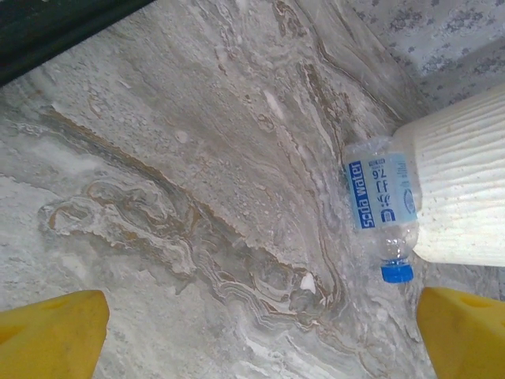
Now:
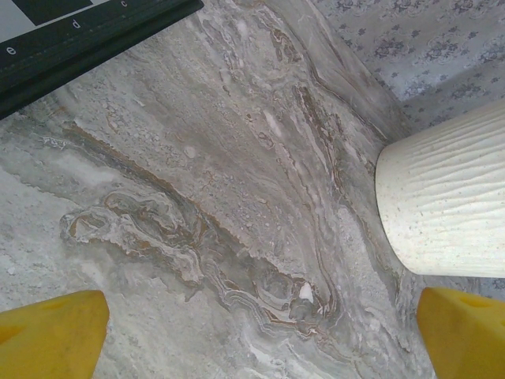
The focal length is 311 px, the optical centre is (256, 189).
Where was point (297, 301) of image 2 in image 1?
[298, 292]
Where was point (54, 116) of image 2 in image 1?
[29, 100]
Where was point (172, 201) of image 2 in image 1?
[161, 190]
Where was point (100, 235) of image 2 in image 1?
[82, 227]
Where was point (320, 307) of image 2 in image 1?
[323, 298]
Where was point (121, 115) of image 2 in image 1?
[105, 98]
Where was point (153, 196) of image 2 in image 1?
[140, 184]
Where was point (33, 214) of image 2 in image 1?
[8, 206]
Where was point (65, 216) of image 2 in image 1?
[43, 208]
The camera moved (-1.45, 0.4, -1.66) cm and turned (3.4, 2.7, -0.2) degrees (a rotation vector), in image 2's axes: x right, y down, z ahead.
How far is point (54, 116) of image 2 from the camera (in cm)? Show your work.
Match in image 1: (29, 100)
Lens distortion: small
Without the rotation = (29, 100) rotated by (-3.4, -2.7, 0.2) degrees = (10, 116)
Parallax in x = 10 − 54 = -44 px
Pixels from centre = 10 − 256 = -246 px
Depth = (focal length × move right − pixels from centre × move ahead) ÷ parallax = (311 × (-1.45) − (-246) × (-1.66)) ÷ (-44) = (-450.95 − 408.36) ÷ (-44) = -859.31 ÷ (-44) = 19.5 cm
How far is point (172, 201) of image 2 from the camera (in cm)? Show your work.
Match in image 1: (161, 190)
Lens distortion: small
Without the rotation = (161, 190) rotated by (-3.4, -2.7, 0.2) degrees = (144, 208)
Parallax in x = 144 − 172 = -28 px
Pixels from centre = 144 − 256 = -112 px
Depth = (focal length × move right − pixels from centre × move ahead) ÷ parallax = (311 × (-1.45) − (-112) × (-1.66)) ÷ (-28) = (-450.95 − 185.92) ÷ (-28) = -636.87 ÷ (-28) = 22.7 cm
